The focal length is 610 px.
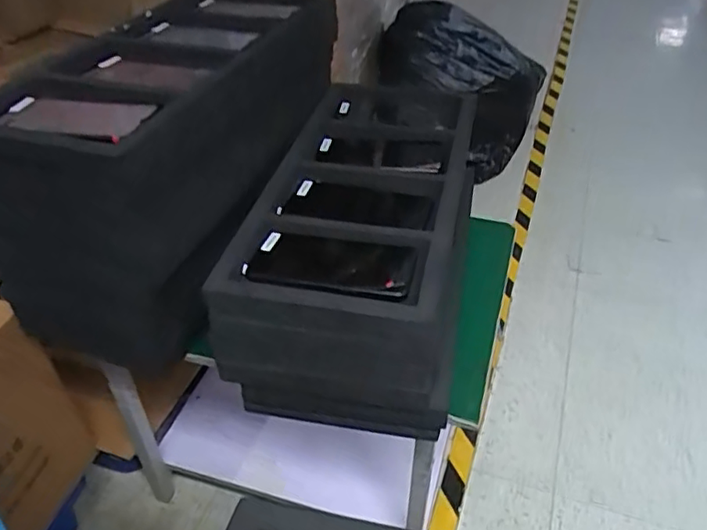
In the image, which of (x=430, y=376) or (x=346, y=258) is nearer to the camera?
(x=430, y=376)

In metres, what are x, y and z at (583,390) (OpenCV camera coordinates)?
(0.495, 0.270, 1.299)

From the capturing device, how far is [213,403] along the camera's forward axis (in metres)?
1.16

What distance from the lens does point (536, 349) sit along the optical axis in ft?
4.62

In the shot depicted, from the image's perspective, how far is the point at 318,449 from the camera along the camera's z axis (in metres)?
1.07

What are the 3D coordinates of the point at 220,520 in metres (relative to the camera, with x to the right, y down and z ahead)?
(-0.241, 0.462, 1.096)

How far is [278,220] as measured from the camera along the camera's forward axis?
2.204 ft

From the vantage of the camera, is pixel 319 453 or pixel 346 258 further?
pixel 319 453

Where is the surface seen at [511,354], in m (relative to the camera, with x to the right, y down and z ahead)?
(0.364, 0.207, 1.399)

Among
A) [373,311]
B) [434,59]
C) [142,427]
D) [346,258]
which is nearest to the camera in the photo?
[373,311]

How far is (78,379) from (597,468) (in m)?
0.99

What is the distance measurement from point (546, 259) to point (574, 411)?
537mm

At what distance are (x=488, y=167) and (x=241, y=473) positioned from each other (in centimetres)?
133.2

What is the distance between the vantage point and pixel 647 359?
1362 millimetres

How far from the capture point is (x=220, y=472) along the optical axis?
1075 millimetres

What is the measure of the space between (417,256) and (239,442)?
0.65 meters

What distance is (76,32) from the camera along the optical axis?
104.8 centimetres

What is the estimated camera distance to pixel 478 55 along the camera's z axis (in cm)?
205.8

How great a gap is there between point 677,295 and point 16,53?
156.1 cm

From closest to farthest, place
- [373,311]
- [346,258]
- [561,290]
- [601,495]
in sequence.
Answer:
[373,311]
[346,258]
[601,495]
[561,290]

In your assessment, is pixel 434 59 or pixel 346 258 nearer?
pixel 346 258

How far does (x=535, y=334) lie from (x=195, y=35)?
101.8 cm

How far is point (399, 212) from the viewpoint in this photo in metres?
0.68
